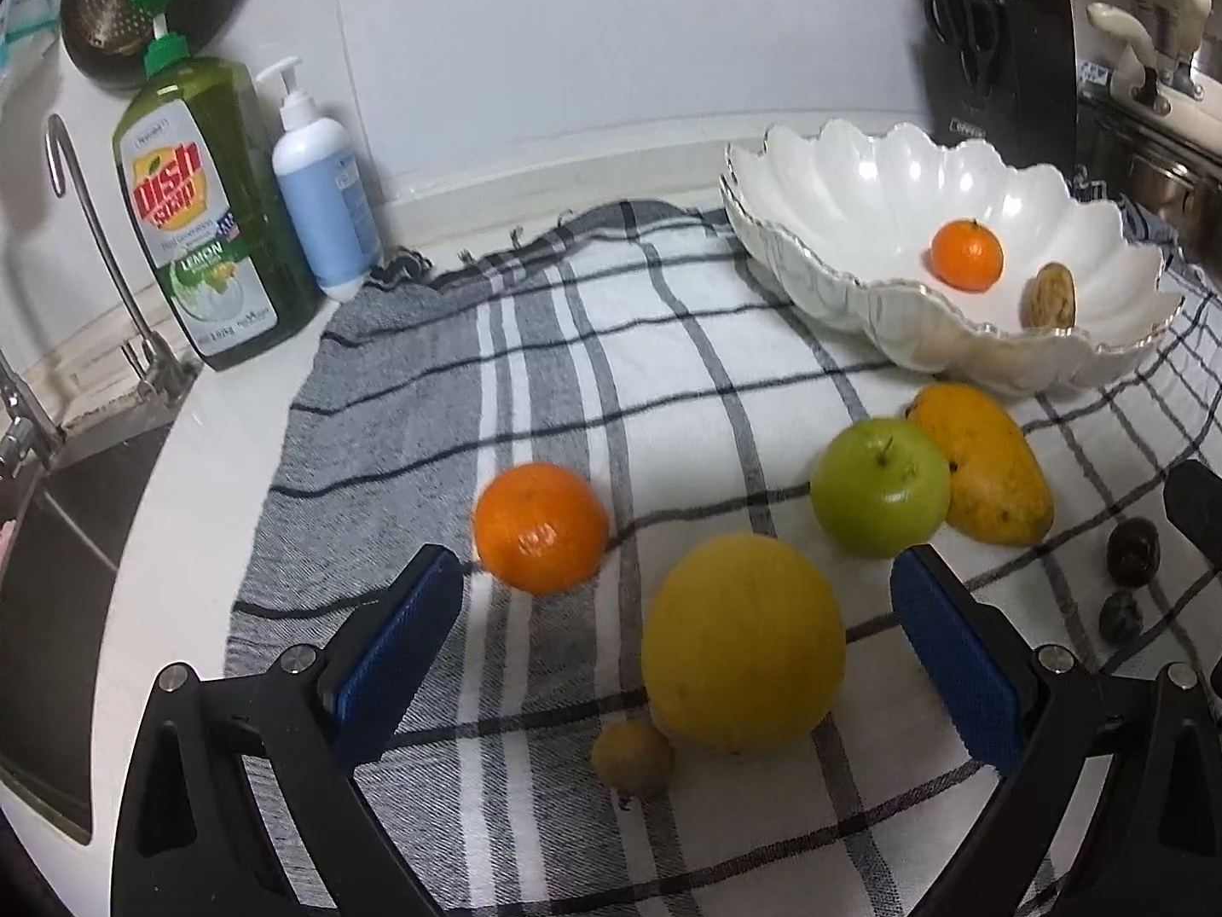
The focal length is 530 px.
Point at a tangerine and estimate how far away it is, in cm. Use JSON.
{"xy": [537, 519], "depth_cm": 15.5}
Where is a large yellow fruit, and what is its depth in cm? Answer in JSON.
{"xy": [741, 653], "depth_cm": 10.6}
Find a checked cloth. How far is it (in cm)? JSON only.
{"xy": [628, 349], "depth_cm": 26.7}
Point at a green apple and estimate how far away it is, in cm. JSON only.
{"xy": [883, 480], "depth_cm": 15.2}
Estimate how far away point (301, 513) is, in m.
0.190
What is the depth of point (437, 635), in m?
0.090
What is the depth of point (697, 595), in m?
0.119
